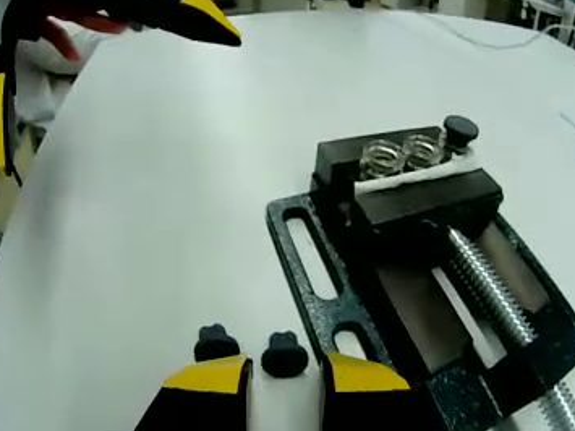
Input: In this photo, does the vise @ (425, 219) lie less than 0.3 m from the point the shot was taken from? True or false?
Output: True
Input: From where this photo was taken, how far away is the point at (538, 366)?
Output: Maybe 0.083 m.
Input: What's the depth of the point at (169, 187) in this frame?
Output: About 0.212 m from the camera.
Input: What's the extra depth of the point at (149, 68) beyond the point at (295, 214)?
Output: 0.177 m farther.
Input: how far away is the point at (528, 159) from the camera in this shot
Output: 0.237 m or so.
